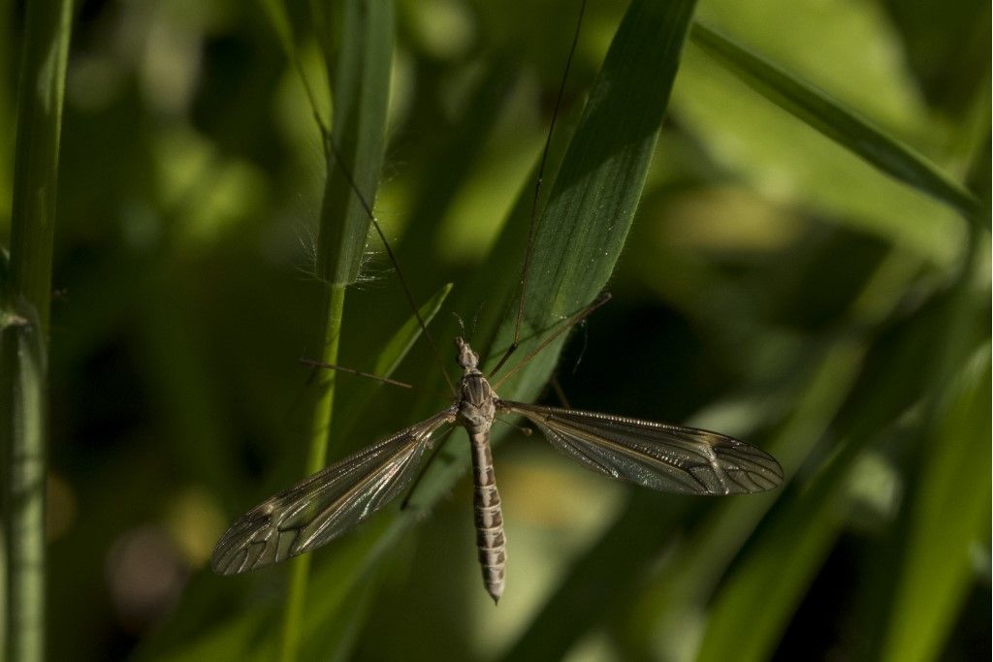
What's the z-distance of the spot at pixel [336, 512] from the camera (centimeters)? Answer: The spot at pixel [336, 512] sits about 9.6 cm away.
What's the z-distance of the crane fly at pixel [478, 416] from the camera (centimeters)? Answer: The crane fly at pixel [478, 416] sits about 10.5 cm away.
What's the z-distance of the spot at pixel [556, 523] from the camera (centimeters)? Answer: The spot at pixel [556, 523] sits about 13.3 cm away.
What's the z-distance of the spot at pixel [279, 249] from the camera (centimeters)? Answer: The spot at pixel [279, 249] sits about 14.0 cm away.
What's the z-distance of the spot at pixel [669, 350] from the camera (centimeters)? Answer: The spot at pixel [669, 350] sits about 14.5 cm away.
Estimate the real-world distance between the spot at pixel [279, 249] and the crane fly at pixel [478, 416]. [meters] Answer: I get 0.043 m.
